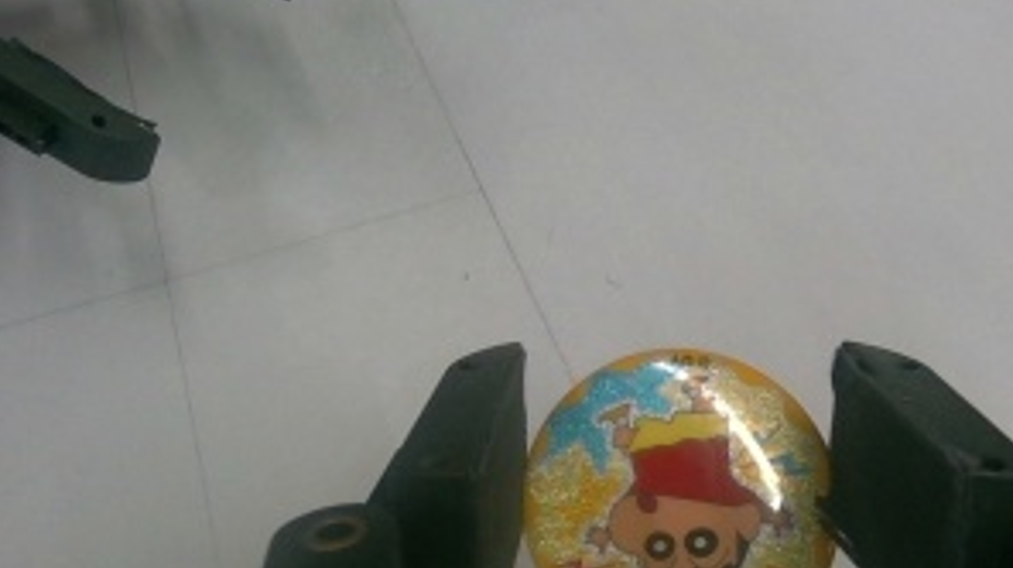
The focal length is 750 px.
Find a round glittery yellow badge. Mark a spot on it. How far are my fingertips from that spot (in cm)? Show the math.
Where the fingertips would meet: at (673, 405), depth ~ 11.2 cm
Round glittery yellow badge: at (679, 542), depth ~ 8.2 cm
Ahead = object depth - fingertip depth = 8.2 - 11.2 = -3.0 cm
Right of the fingertips ~ -0.2 cm
Down from the fingertips ~ 1.3 cm
Straight-line distance = sqrt(ahead**2 + right**2 + down**2) = sqrt((-3.0)**2 + (-0.2)**2 + 1.3**2) = 3.3 cm
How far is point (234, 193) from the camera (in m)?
0.222
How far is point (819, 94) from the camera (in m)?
0.257
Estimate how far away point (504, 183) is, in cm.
22.9
